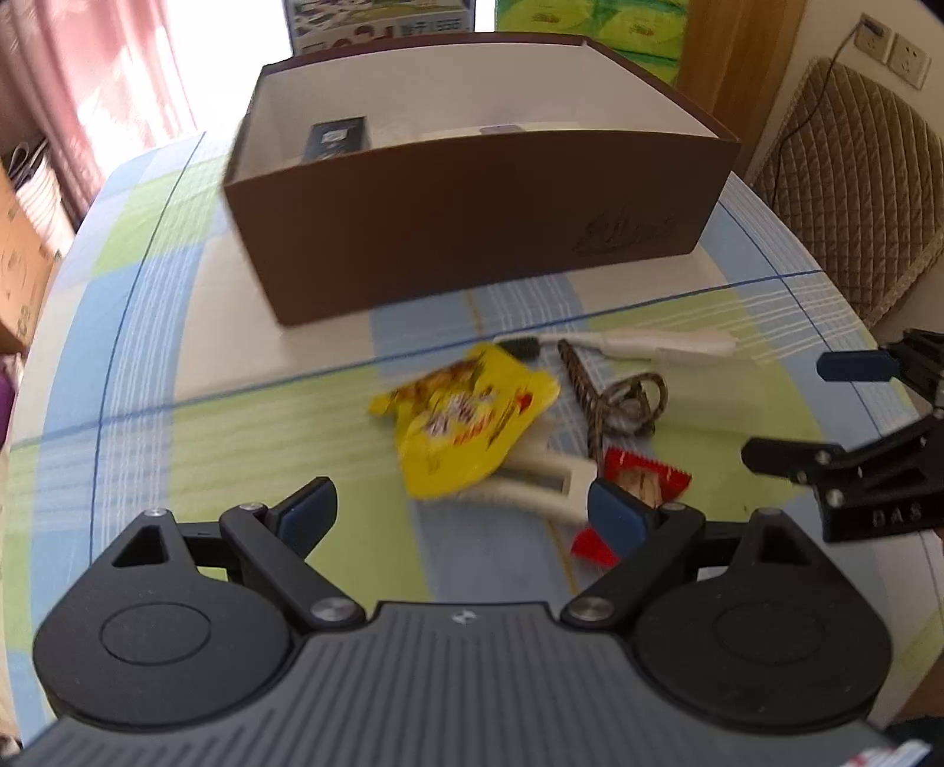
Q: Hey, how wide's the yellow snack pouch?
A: 8.3 centimeters.
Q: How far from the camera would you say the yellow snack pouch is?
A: 21.0 centimeters.
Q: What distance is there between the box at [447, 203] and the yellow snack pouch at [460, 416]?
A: 11.9 centimeters.
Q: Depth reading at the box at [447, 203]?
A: 23.5 centimeters.
